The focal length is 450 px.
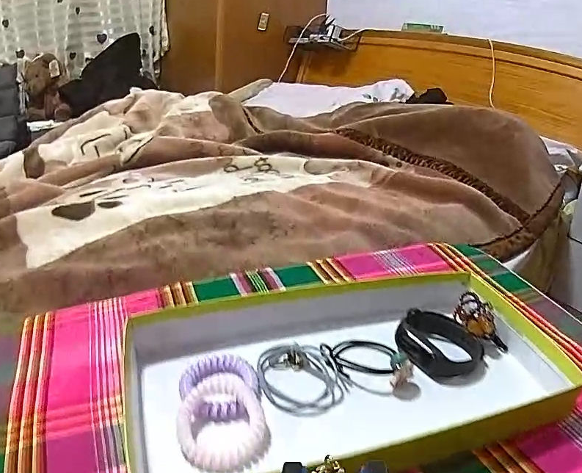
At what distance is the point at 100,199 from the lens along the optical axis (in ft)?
2.590

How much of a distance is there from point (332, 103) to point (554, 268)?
0.933 meters

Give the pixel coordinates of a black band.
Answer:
(439, 347)

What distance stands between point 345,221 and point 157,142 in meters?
0.600

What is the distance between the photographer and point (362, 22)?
1866mm

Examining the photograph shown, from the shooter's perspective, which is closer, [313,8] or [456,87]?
[456,87]

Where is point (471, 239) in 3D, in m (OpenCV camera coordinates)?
(0.302, -0.006, 0.723)

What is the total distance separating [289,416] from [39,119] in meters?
2.359

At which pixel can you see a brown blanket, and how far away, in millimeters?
[196, 196], 770 millimeters

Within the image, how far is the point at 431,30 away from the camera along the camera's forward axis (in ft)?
5.123

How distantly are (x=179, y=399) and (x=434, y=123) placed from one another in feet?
2.846

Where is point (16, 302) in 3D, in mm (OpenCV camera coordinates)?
(-347, 59, 490)

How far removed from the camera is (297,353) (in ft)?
0.961

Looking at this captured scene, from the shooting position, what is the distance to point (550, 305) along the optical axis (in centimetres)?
38.9

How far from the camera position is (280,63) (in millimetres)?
2038

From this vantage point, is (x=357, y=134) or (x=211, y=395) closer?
(x=211, y=395)

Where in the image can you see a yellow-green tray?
[365, 462]

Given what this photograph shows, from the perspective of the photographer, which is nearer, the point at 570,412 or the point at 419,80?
the point at 570,412

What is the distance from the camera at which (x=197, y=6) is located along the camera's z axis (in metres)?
1.980

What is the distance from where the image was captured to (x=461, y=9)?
143.7 centimetres
